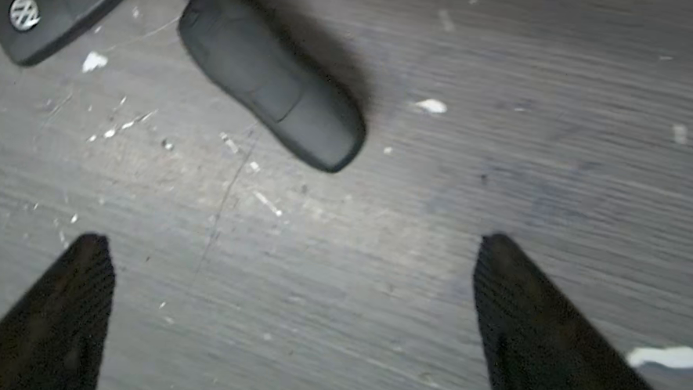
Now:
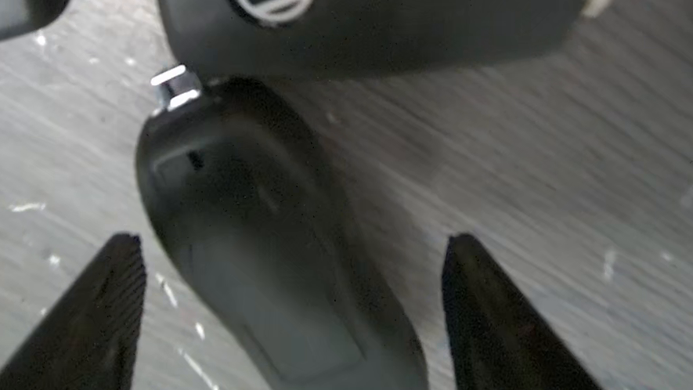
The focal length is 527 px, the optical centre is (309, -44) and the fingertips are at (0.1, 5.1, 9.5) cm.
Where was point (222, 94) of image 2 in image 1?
out of view
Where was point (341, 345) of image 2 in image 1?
[291, 86]
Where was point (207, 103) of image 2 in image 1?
out of view
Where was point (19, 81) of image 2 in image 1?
[131, 39]
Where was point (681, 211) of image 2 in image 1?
out of view
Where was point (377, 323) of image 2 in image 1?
[305, 66]
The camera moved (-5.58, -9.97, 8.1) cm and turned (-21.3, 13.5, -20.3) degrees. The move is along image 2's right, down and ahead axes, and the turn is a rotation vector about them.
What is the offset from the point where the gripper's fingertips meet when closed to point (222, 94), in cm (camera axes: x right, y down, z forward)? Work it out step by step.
Same point in image 1: out of view, so can't triangulate
Depth by eye ≈ 8.6 cm
Right of the camera ≈ -1.4 cm
Down from the camera ≈ 2.1 cm
From the fingertips = (right, down, depth) − fingertips = (-1.4, 2.1, 8.6) − (0.1, 5.1, 9.5) = (-1.5, -3.0, -0.9) cm
If I closed now, would that point be between the fingertips? no
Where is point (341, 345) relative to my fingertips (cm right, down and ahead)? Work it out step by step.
Same point in image 1: (291, 86)
Lens distortion: small
Corrected for the turn = (291, 86) rotated by (21.3, -13.5, 20.3) degrees = (155, -146)
Disparity in y = -146 − 345 = -491 px
Pixels from centre = -146 − (-44) = -102 px
Depth = (focal length × move down − pixels from centre × move ahead) / disparity = (527 × (-9.97) − (-102) × 8.1) / (-491) = (-5254.19 − (-826.2)) / (-491) = -4427.99 / (-491) = 9.0 cm
Right of the camera ≈ 0.6 cm
Down from the camera ≈ 6.2 cm
From the fingertips = (right, down, depth) − fingertips = (0.6, 6.2, 9.0) − (0.1, 5.1, 9.5) = (0.5, 1.1, -0.5) cm
If I closed now, would that point be between the fingertips? yes
